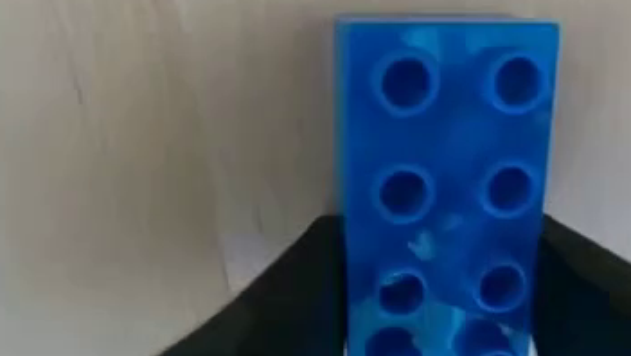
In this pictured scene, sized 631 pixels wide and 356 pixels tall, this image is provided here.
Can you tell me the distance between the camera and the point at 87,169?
0.102 m

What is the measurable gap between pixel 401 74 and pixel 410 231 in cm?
2.5

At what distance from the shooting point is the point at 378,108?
0.085 metres

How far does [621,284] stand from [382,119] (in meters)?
0.040

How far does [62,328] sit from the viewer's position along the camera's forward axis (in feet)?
0.373

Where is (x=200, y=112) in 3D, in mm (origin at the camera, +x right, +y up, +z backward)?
(-19, 11, -100)

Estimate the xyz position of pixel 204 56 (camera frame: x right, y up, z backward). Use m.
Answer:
(-0.018, 0.020, -0.097)

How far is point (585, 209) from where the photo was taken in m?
0.112

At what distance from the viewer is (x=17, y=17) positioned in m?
0.093

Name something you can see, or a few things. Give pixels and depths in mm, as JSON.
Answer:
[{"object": "blue brick", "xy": [444, 198], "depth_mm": 89}]

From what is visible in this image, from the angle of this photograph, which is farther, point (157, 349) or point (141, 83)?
point (157, 349)

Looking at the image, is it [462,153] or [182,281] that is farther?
[182,281]

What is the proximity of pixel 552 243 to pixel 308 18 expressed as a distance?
54 millimetres

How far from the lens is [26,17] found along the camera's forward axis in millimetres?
93

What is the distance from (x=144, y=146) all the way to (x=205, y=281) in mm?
28

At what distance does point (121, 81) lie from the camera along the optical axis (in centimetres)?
9.8

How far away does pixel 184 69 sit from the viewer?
9.8 centimetres

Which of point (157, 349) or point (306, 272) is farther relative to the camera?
point (157, 349)
